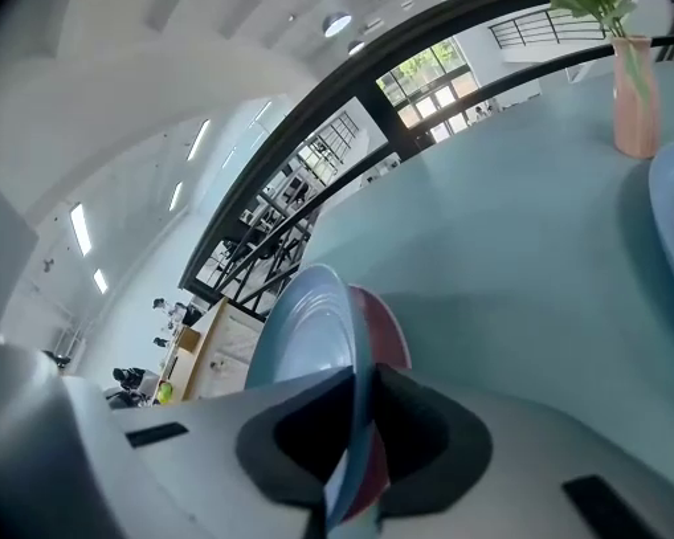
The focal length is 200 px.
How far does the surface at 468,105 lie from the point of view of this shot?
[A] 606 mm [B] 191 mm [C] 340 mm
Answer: [C] 340 mm
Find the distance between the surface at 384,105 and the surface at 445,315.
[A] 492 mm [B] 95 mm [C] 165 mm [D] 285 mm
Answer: [A] 492 mm
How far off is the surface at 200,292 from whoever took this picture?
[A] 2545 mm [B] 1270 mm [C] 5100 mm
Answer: [B] 1270 mm
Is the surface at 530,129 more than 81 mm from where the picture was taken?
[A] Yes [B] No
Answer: [A] Yes
